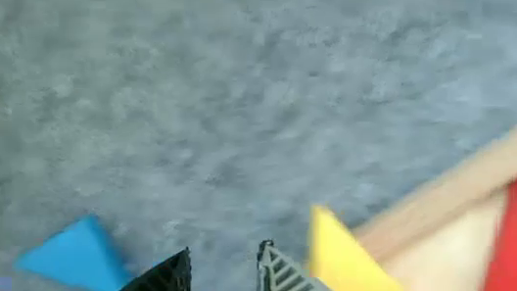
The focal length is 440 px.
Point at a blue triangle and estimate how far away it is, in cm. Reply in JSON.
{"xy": [78, 259], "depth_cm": 15.4}
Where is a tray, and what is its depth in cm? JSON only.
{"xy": [451, 193], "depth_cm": 12.6}
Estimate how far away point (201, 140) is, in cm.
14.8
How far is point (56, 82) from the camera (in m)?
0.155
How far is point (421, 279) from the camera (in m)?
0.138
